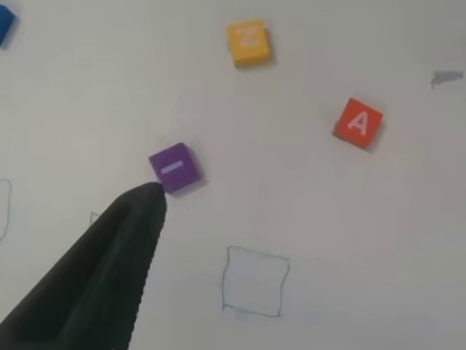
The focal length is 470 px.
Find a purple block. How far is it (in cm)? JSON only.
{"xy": [175, 166], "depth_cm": 35.7}
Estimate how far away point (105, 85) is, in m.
0.373
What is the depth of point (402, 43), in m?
0.393
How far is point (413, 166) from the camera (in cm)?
38.6
